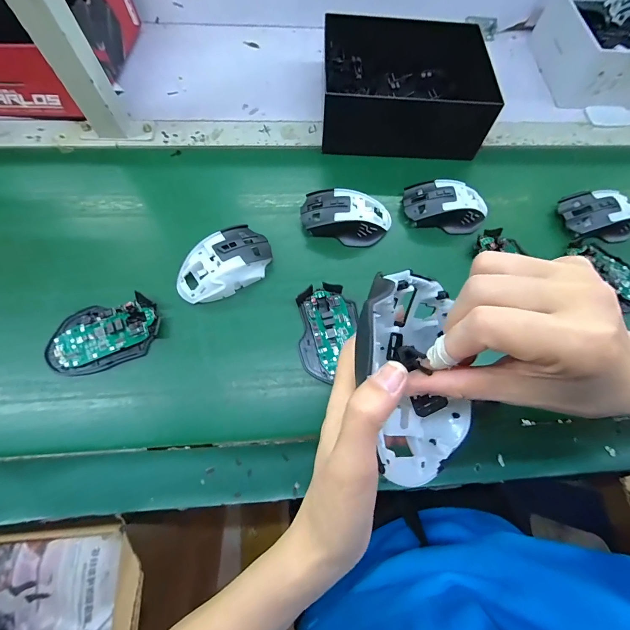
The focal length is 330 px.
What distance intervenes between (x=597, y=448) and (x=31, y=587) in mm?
732

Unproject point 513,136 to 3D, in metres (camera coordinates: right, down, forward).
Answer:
(0.310, -0.278, 0.492)

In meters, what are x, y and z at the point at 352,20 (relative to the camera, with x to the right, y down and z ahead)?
(0.056, -0.433, 0.472)

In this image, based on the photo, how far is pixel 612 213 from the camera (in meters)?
0.404

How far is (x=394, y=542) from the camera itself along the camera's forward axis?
397 mm

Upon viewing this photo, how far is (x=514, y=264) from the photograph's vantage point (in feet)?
0.488

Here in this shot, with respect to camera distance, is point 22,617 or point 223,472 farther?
point 22,617

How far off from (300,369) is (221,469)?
0.401 feet

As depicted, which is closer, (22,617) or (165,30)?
(22,617)

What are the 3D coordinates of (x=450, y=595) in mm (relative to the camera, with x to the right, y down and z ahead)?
(101, 206, 239)

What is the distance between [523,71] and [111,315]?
761 millimetres

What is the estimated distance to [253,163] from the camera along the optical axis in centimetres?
47.6

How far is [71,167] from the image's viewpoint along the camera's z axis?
0.576m

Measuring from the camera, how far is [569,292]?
13.4 cm

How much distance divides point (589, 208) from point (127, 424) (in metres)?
0.606

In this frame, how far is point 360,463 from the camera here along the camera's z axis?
14.6 centimetres

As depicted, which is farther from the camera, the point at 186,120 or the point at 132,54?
the point at 132,54

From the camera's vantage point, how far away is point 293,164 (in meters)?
0.483

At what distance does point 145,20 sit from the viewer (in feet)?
1.867

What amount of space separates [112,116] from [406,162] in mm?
414

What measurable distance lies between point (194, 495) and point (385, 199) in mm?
414

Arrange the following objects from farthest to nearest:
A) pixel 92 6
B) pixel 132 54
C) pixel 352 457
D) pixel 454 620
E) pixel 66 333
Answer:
pixel 132 54
pixel 92 6
pixel 66 333
pixel 454 620
pixel 352 457

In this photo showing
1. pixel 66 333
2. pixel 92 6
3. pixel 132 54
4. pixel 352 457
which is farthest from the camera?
pixel 132 54
